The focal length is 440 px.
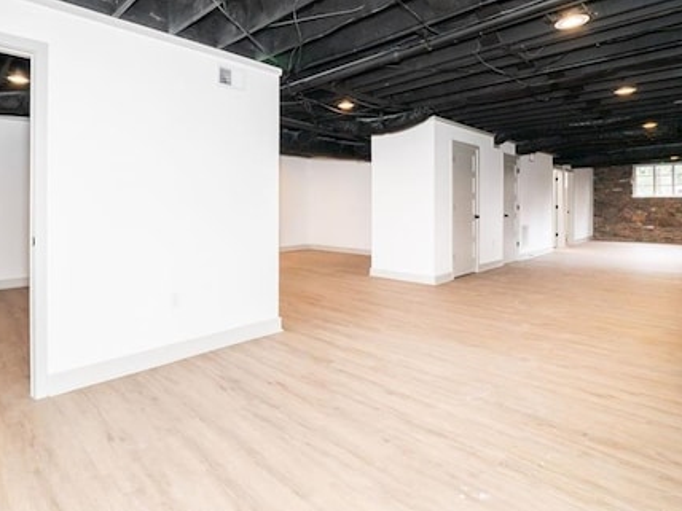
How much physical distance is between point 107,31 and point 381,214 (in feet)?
16.0

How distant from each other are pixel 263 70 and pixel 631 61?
10.9 ft

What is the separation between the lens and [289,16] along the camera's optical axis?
10.2 ft

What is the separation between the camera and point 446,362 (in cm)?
344

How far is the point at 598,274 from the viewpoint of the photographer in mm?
7915

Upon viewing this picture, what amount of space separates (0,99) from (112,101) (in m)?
2.59

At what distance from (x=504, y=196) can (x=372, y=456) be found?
722 cm

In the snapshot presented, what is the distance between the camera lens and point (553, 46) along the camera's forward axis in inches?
154

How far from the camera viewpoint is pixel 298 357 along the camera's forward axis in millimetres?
3392

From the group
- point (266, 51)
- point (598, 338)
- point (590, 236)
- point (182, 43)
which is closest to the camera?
point (182, 43)

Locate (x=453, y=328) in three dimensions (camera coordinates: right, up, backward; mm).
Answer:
(993, -658, -4334)

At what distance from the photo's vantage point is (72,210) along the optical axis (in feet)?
8.25

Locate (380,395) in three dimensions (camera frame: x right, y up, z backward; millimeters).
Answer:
(209, -836, -2794)

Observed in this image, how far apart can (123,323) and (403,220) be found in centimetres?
460

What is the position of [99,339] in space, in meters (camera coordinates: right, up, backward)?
(-1.59, -0.55, -2.72)

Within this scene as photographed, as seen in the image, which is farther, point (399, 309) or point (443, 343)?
point (399, 309)

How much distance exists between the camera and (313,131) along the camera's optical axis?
7.26 meters

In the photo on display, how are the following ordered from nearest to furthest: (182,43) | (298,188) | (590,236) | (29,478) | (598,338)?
(29,478)
(182,43)
(598,338)
(298,188)
(590,236)

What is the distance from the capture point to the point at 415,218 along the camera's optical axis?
258 inches

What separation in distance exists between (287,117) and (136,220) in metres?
3.86

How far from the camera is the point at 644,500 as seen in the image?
1972mm

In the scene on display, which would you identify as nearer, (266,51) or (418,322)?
(266,51)

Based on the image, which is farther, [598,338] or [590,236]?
[590,236]
